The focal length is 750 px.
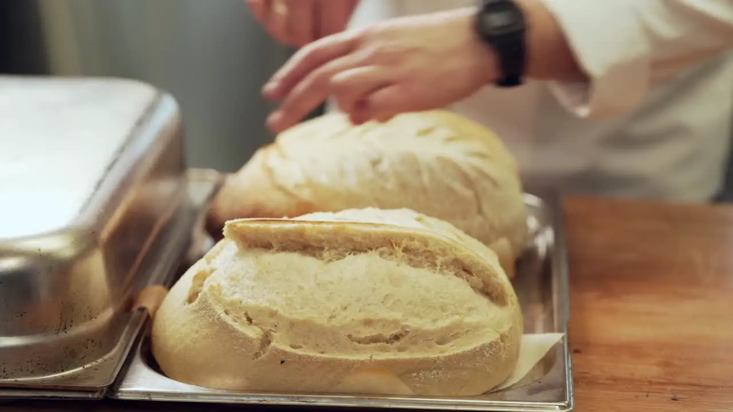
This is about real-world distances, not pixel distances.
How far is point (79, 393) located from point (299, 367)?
18 cm

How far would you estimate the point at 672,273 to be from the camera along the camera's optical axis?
0.90 meters

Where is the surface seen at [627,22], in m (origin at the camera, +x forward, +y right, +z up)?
(0.88, 0.31, 0.22)

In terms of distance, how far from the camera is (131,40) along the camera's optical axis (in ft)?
5.08

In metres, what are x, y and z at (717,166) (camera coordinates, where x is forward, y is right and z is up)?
(1.21, 0.57, 0.06)

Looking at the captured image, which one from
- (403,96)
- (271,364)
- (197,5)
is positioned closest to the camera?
(271,364)

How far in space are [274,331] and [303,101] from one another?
0.93 ft

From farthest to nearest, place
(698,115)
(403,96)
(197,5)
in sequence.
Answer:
1. (197,5)
2. (698,115)
3. (403,96)

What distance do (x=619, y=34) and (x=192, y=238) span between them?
22.1 inches

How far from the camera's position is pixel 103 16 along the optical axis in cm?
153

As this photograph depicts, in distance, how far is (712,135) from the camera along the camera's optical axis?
45.3 inches

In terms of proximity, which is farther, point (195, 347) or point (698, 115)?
point (698, 115)

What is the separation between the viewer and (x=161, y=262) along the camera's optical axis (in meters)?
0.82

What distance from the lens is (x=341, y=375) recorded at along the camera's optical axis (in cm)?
62

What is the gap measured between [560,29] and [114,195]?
531 millimetres

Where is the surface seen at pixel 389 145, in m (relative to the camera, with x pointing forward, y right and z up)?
(0.87, 0.03, 0.07)

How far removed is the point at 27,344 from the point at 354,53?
17.0 inches

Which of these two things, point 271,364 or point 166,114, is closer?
point 271,364

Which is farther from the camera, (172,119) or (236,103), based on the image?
(236,103)

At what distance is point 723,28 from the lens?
2.97ft

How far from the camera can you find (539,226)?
0.97 m

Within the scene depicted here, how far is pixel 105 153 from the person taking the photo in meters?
0.77

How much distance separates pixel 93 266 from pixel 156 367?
0.11 metres
